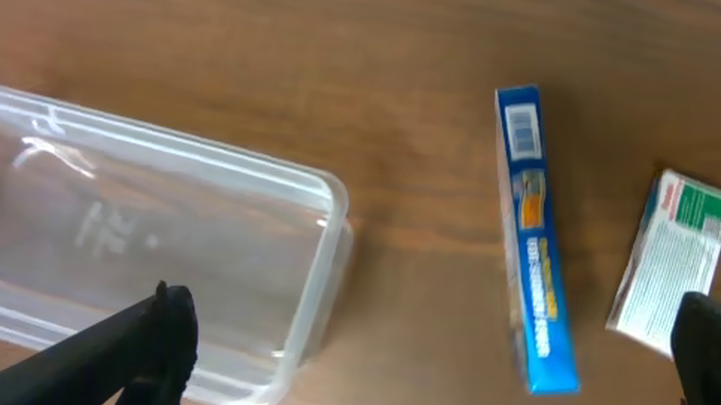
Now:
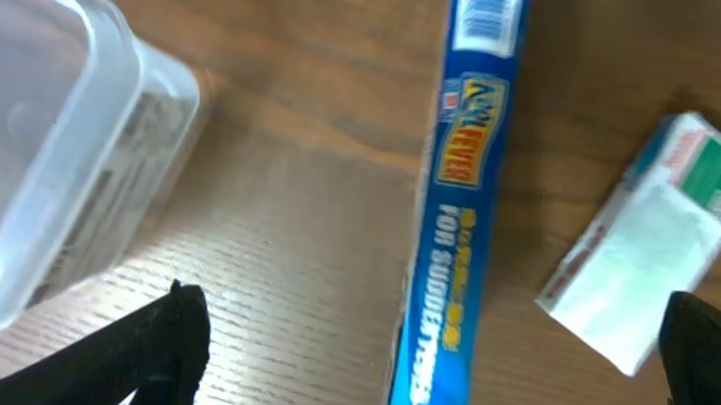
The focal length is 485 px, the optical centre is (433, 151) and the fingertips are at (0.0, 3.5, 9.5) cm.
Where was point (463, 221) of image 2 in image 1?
[541, 245]
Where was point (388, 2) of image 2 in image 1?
[453, 148]
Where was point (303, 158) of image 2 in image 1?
[423, 258]
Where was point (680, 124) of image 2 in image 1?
[663, 180]
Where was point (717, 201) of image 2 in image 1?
[708, 225]
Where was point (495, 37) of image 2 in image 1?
[532, 149]
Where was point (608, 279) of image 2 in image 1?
[649, 293]
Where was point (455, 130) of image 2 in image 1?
[523, 200]
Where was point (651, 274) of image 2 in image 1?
[678, 285]
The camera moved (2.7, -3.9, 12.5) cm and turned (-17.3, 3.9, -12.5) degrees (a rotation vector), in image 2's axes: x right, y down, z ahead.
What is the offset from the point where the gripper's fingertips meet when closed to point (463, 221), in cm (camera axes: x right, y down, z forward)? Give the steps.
Same point in image 1: (541, 245)
Lens distortion: small
Without the rotation = (541, 245) rotated by (17.3, -3.9, 12.5) degrees = (499, 115)
Parallax in y = 115 - 221 = -106 px
Pixels from centre = 115 - 151 = -36 px
Depth = (focal length × move down - pixels from centre × move ahead) / parallax = (485 × (-3.9) - (-36) × 12.5) / (-106) = (-1891.5 - (-450)) / (-106) = -1441.5 / (-106) = 13.6 cm
Right of the camera = (x - centre x) × depth / focal length = (463 - 433) × 13.6 / 485 = 0.8 cm
Down from the camera = (y - centre y) × depth / focal length = (221 - 151) × 13.6 / 485 = 2.0 cm
From the fingertips = (right, down, depth) - fingertips = (0.8, 2.0, 13.6) - (0.0, 3.5, 9.5) = (0.8, -1.5, 4.1) cm
Between the fingers? no
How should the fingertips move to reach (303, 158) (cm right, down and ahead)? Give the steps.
Same point in image 1: (423, 258)
Lens distortion: small
Without the rotation = (423, 258) rotated by (17.3, -3.9, 12.5) degrees = (384, 103)
Parallax in x = 384 - 303 = 81 px
Pixels from centre = 384 - 433 = -49 px
Depth = (focal length × move right - pixels from centre × move ahead) / parallax = (485 × 2.7 - (-49) × 12.5) / 81 = (1309.5 - (-612.5)) / 81 = 1922 / 81 = 23.7 cm
Right of the camera = (x - centre x) × depth / focal length = (303 - 433) × 23.7 / 485 = -6.4 cm
Down from the camera = (y - centre y) × depth / focal length = (158 - 151) × 23.7 / 485 = 0.3 cm
From the fingertips = (right, down, depth) - fingertips = (-6.4, 0.3, 23.7) - (0.0, 3.5, 9.5) = (-6.4, -3.2, 14.2) cm
Between the fingers? no
